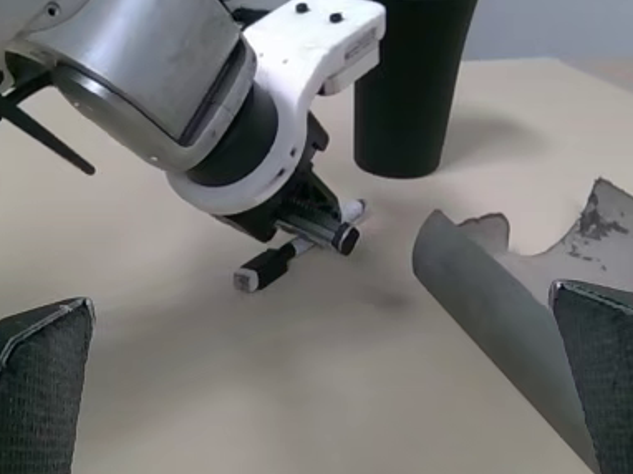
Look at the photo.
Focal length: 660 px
Depth estimate for pixel (246, 428), please. Use m. Reply in plain English. It's roughly 0.239 metres from the lens.
Can you tell how far pixel (484, 406) is from the camera? Use m. Reply in plain English. Depth: 0.256 metres.
If I'm looking through this camera, how far away is pixel (194, 473)? Use m. Reply in plain English. Roughly 0.219 metres.
